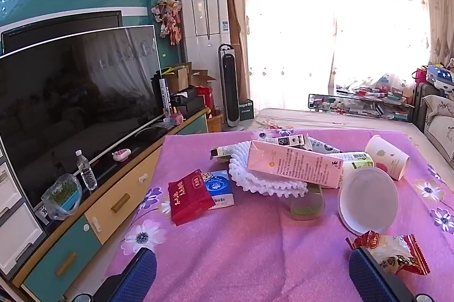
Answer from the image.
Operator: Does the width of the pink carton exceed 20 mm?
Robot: yes
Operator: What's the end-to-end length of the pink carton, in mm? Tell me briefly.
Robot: About 127 mm, I think.
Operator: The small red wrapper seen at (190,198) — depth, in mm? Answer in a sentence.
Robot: The small red wrapper seen at (190,198) sits about 372 mm away.
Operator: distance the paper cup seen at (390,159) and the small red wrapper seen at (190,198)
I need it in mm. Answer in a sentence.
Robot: It's about 374 mm.
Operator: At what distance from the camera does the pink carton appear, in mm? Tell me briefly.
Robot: 311 mm or so.
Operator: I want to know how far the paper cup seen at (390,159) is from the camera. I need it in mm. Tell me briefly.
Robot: 394 mm from the camera.
